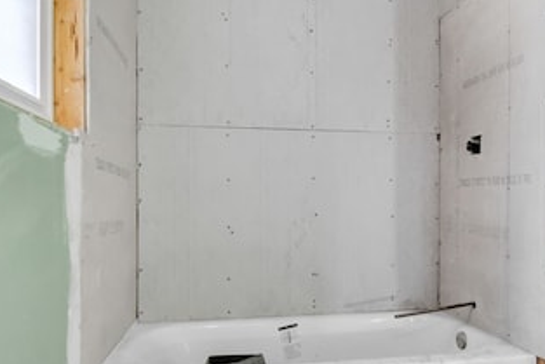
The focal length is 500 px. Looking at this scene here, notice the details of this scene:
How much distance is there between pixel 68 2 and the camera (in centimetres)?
163

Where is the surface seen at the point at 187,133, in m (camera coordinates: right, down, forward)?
(-0.42, -0.25, 2.70)

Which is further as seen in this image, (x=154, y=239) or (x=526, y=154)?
(x=154, y=239)

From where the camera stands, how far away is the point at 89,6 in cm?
169

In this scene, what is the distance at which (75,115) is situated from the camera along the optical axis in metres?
1.62

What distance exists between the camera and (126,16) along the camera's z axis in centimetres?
238

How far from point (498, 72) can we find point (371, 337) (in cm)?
140

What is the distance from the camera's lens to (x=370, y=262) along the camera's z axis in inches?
108

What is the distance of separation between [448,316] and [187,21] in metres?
2.01

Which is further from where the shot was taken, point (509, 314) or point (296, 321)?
point (296, 321)

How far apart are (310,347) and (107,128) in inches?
53.0

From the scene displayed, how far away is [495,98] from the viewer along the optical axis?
84.7 inches

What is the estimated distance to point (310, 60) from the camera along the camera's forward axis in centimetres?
278

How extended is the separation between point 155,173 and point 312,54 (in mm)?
1041

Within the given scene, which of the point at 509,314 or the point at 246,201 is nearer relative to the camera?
the point at 509,314

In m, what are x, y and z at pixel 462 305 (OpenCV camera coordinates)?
(0.92, 0.60, 2.32)

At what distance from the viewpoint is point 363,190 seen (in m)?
2.77

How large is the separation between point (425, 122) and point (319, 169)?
2.21ft

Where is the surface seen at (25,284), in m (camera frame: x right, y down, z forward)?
(-0.53, 0.23, 1.19)

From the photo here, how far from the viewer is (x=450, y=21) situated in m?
2.65

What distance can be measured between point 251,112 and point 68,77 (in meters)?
1.24
